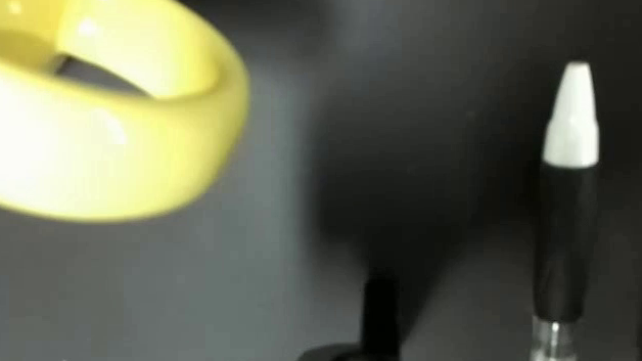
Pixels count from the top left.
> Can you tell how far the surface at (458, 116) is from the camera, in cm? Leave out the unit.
15.1
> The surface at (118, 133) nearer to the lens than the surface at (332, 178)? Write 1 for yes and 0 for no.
1
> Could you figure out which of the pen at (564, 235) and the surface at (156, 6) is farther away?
pen at (564, 235)
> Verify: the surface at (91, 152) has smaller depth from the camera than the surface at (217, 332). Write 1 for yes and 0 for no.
1
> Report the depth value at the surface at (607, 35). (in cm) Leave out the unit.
14.2
